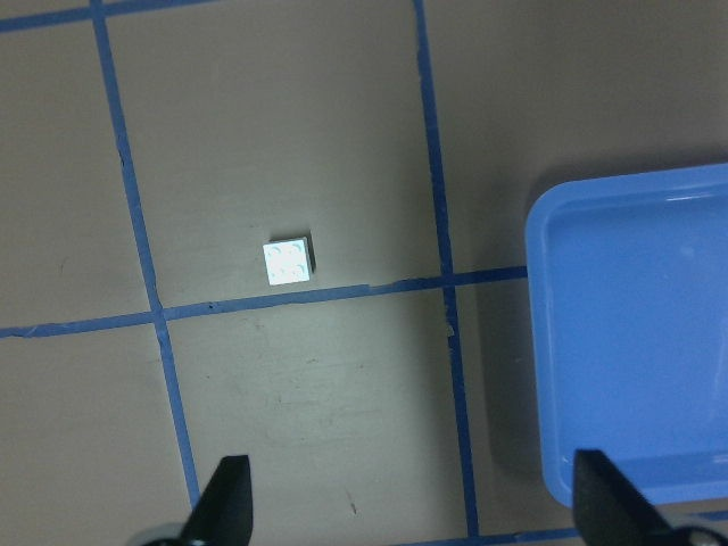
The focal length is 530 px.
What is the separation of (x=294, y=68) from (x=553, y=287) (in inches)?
10.48

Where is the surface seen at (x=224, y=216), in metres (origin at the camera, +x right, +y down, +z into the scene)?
(-0.114, -0.047, 0.422)

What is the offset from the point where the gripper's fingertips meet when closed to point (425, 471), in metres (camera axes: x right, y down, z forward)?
(0.039, 0.114, 0.300)

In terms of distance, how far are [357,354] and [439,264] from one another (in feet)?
0.332

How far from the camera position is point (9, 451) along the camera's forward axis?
0.464 meters

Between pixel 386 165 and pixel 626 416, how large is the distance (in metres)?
0.292

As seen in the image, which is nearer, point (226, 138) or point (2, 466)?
point (226, 138)

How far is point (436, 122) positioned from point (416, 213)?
71mm

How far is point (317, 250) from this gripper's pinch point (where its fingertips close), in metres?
0.282

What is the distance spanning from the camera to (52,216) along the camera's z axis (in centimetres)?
42.5

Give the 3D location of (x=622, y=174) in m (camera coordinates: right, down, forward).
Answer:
(0.199, -0.078, 0.411)

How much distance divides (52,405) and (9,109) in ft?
0.808

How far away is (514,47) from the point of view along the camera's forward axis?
0.396 meters

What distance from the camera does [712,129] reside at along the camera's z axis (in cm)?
40.4

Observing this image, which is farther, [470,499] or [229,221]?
[470,499]

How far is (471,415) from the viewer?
45.0 cm

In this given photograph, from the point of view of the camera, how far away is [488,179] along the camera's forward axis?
0.413 metres

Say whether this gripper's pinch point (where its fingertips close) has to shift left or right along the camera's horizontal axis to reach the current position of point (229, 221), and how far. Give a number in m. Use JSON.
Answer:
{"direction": "left", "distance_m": 0.123}

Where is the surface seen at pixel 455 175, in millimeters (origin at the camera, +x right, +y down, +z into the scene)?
(69, -78, 413)

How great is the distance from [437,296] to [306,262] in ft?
0.361

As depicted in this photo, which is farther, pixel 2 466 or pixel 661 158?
pixel 2 466

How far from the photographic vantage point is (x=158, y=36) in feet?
1.308

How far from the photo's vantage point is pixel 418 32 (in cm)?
39.5

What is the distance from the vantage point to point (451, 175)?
16.28 inches

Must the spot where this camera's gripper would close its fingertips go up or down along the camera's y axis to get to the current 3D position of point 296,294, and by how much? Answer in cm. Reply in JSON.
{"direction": "up", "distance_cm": 4.2}
